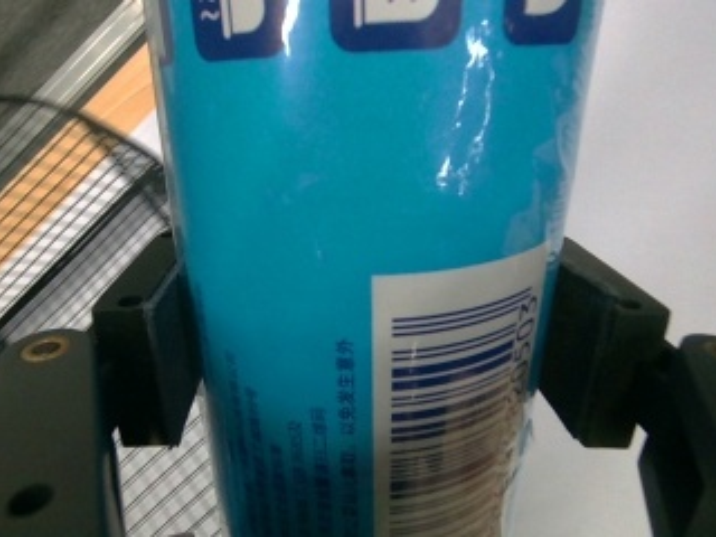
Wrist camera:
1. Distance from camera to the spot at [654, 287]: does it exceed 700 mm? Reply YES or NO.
NO.
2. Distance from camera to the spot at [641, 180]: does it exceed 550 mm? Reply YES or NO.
NO.
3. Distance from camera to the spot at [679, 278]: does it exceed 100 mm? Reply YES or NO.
YES.
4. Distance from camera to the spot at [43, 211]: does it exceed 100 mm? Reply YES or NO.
YES.
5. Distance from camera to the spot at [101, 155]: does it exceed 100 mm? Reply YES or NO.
YES.
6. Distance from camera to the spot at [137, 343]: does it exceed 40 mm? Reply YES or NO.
YES.
